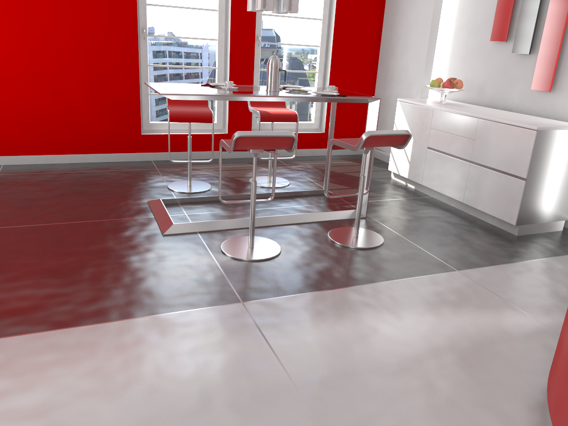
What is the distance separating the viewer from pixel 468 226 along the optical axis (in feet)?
13.6

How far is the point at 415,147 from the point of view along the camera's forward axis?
503 cm

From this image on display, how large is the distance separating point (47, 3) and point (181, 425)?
14.8 ft

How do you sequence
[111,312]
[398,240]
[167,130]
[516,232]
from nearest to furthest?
1. [111,312]
2. [398,240]
3. [516,232]
4. [167,130]

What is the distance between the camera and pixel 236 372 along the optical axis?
6.99ft

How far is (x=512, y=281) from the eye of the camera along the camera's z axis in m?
3.17

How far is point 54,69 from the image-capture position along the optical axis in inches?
196

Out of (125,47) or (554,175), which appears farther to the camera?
(125,47)

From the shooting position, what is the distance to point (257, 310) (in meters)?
2.63

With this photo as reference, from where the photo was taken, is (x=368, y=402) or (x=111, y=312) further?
(x=111, y=312)

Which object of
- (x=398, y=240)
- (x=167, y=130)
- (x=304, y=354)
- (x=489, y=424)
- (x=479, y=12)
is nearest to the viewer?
(x=489, y=424)

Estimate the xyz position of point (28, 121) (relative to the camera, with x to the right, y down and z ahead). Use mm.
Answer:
(-2621, -934, 5036)

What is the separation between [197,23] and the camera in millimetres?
5470

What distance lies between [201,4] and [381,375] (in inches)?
182

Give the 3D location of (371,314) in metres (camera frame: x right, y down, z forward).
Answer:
(0.48, 0.55, 2.67)

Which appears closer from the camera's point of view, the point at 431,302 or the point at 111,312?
the point at 111,312

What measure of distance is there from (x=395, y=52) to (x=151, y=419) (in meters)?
5.31

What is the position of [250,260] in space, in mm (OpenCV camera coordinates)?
(-219, 310, 3214)

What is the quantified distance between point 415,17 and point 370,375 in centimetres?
467

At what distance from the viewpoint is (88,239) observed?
3384 millimetres

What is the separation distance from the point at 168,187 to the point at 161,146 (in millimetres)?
1164

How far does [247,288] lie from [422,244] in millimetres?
1499

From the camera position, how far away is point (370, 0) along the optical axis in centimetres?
603
